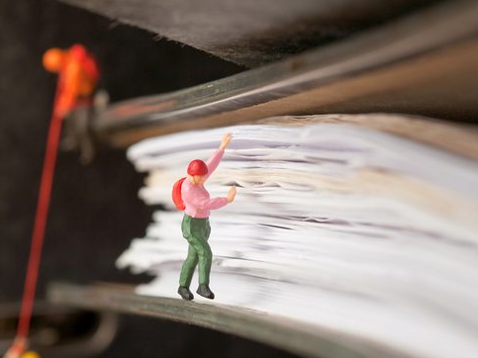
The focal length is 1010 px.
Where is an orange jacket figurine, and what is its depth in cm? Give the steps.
Position in the image: (72, 76)
Endpoints: (68, 48), (76, 106)
Size in the image = sqrt((76 - 68)^2 + (106 - 48)^2) = 59 px
True size ≈ 1.0 cm
Distance from the camera = focal length * true size / size in the image = 1010 * 1.0 / 59 = 17.1 cm
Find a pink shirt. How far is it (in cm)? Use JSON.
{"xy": [202, 195], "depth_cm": 12.4}
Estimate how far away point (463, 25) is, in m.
0.092
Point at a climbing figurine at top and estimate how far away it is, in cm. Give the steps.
Position in the image: (199, 220)
Endpoints: (191, 299), (225, 134)
Size in the image = sqrt((225 - 191)^2 + (299 - 134)^2) = 168 px
True size ≈ 2.1 cm
Distance from the camera = focal length * true size / size in the image = 1010 * 2.1 / 168 = 12.6 cm
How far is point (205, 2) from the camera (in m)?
0.114
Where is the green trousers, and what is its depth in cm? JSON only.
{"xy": [196, 250], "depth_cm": 12.6}
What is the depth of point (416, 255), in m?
0.105
